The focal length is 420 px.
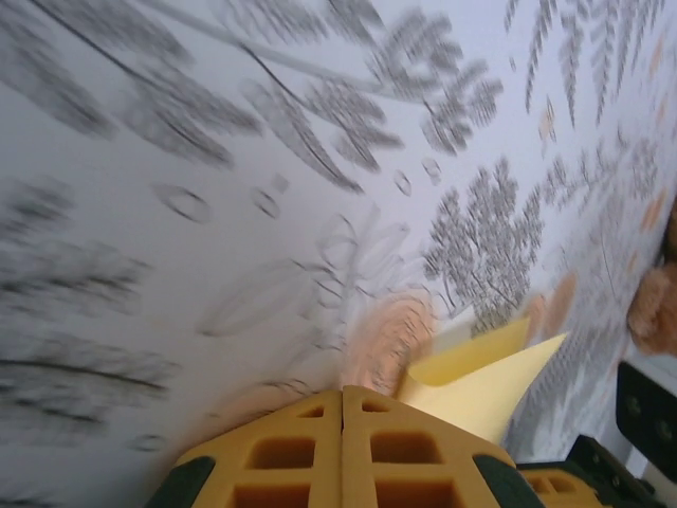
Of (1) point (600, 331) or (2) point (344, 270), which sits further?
(1) point (600, 331)

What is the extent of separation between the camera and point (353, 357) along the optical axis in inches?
3.73

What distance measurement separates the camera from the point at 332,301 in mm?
83

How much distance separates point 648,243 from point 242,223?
1.405 feet

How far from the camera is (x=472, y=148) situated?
104 millimetres

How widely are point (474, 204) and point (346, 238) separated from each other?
0.050 meters

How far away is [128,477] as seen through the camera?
6.2cm

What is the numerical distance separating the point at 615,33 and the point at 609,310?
0.241m

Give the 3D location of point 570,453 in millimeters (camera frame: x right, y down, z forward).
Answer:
(133, 112, 232)

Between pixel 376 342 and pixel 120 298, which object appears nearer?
pixel 120 298

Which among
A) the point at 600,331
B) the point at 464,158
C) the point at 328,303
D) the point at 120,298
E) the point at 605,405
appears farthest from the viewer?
the point at 605,405

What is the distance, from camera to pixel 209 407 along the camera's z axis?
69 millimetres

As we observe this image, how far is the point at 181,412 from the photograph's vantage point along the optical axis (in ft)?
0.215

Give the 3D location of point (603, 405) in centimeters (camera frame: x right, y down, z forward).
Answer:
(32.2, 18.1, 49.2)

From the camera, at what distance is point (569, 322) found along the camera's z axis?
0.781 feet

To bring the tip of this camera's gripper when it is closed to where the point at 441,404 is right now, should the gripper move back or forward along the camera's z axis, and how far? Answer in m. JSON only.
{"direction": "forward", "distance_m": 0.041}

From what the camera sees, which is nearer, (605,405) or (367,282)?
(367,282)

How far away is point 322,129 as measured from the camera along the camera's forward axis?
69 millimetres

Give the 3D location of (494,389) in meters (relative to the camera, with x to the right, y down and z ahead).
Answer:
(0.066, 0.056, 0.170)

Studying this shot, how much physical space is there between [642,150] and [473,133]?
204 mm

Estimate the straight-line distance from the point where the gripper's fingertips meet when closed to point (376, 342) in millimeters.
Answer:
17

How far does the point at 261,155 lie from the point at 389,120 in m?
0.030

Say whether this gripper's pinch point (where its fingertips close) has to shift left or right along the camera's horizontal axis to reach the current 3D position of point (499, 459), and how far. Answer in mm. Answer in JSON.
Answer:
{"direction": "right", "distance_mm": 23}

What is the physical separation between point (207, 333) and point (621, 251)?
314 mm

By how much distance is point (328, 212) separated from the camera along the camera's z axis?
7.5cm

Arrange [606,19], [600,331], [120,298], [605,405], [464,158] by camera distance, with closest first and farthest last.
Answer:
[120,298]
[464,158]
[606,19]
[600,331]
[605,405]

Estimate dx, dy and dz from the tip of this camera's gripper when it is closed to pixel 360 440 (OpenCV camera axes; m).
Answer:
(0.002, -0.005, -0.026)
